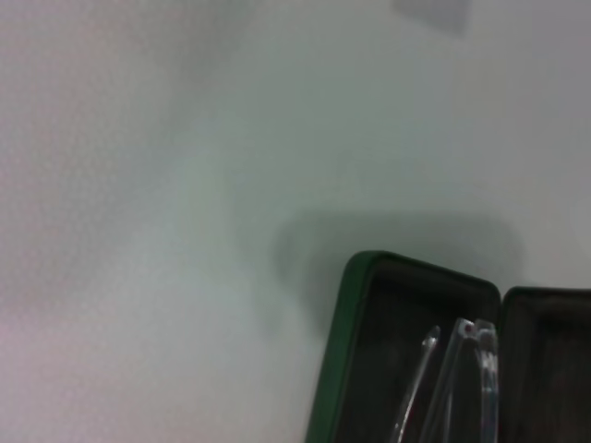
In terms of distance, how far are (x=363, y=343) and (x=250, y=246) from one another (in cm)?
5.7

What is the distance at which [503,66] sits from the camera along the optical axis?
26.1 cm

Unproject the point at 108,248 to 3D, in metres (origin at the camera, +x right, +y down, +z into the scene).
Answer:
(-0.068, 0.009, 0.197)

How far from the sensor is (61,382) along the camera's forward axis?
0.624 feet

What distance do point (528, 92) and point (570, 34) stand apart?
0.041m

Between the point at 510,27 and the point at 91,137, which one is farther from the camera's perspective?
the point at 510,27

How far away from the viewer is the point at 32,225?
18.9 centimetres

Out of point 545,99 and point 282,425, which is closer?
point 282,425

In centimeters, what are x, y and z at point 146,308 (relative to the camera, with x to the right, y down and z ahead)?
(-5.6, 3.1, 20.1)

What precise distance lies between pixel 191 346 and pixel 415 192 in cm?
11.3

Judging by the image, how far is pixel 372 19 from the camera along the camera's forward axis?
23.8 centimetres

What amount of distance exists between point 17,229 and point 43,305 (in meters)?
0.027

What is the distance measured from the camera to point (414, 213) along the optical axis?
0.242 metres

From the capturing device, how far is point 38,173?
0.623ft

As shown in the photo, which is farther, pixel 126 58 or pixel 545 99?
pixel 545 99

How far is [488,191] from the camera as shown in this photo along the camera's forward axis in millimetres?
256

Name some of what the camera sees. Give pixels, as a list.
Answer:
- clear glasses (458, 378)

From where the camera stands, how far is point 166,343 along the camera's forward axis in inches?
7.99
